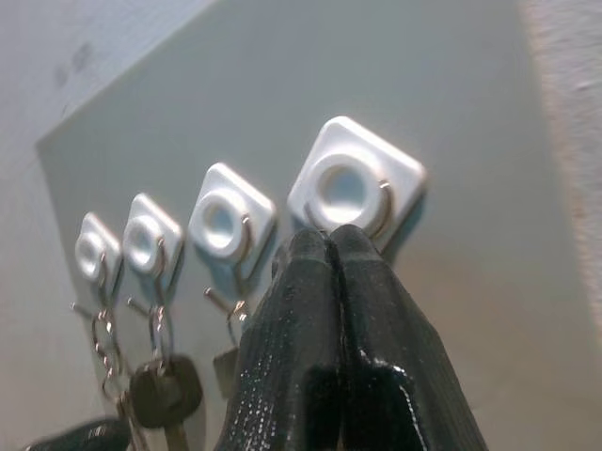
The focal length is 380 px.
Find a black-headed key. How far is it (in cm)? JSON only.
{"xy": [166, 390], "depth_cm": 18.3}
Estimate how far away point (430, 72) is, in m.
0.108
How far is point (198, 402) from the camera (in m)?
0.191
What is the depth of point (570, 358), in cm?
10.2
